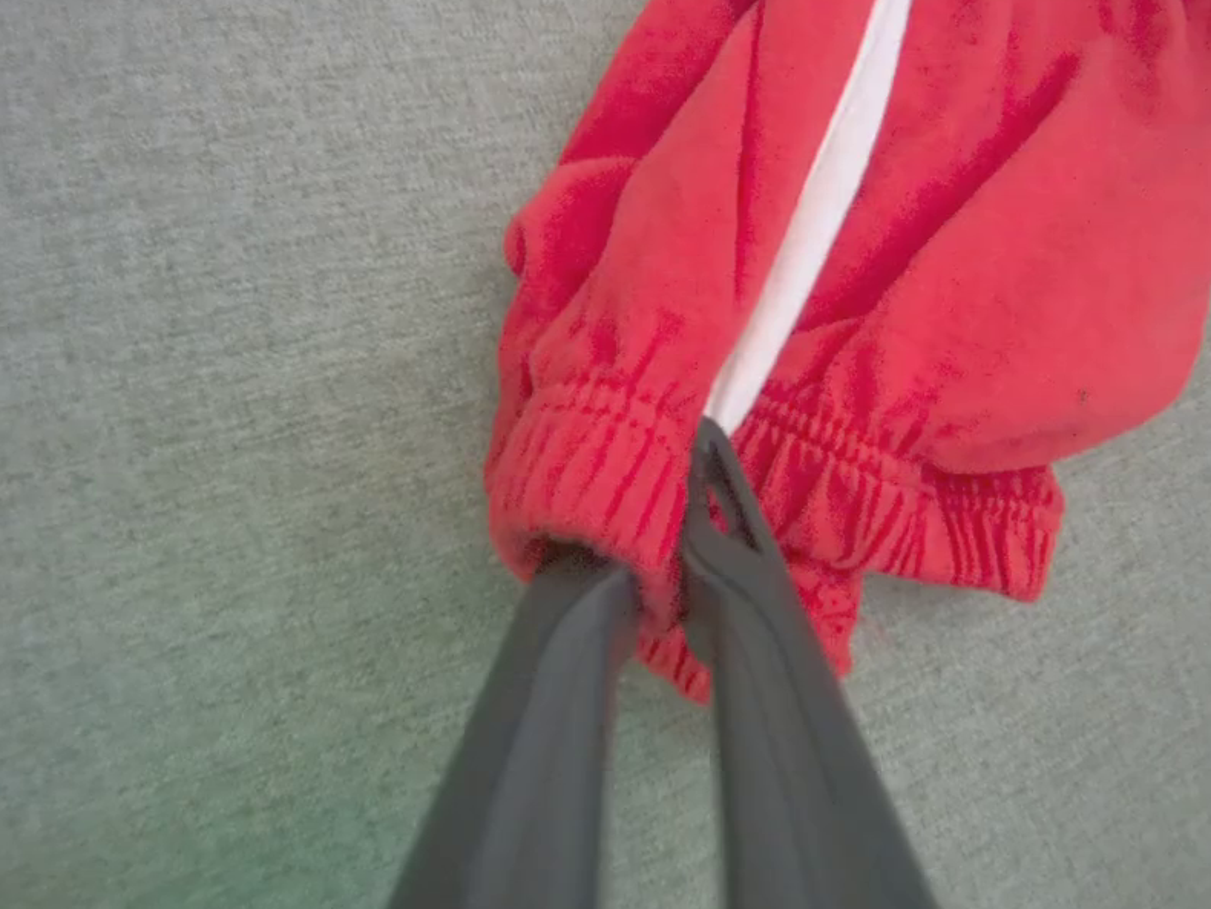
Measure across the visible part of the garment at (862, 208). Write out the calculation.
Actual span ≈ 11.6 cm
Edges: (615, 57), (1172, 398)
Span in the image = √((1172 − 615)² + (398 − 57)²) = 653 px
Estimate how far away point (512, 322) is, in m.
0.115
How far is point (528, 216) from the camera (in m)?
0.116
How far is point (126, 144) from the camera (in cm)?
11.4
